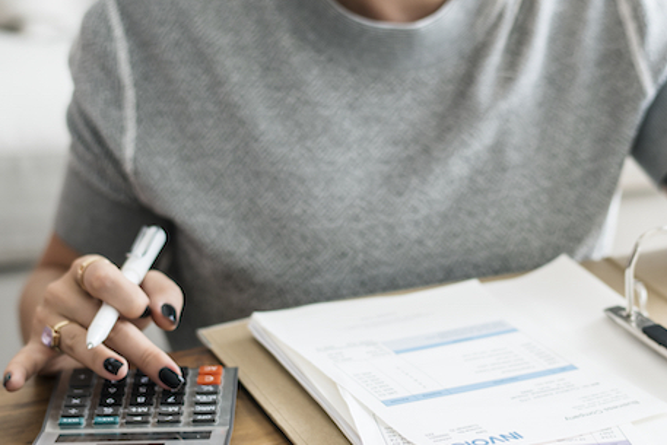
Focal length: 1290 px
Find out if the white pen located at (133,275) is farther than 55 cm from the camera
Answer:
yes
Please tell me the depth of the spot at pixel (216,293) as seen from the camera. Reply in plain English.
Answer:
The distance from the camera to the spot at pixel (216,293) is 119.7 cm.
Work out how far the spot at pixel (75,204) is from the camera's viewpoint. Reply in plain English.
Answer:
In camera coordinates, the spot at pixel (75,204) has a depth of 117.0 cm.
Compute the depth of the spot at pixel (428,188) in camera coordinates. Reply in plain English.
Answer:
In this image, the depth of the spot at pixel (428,188) is roughly 118.2 cm.
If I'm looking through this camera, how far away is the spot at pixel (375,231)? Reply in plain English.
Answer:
The scene depth at the spot at pixel (375,231) is 116.7 cm.
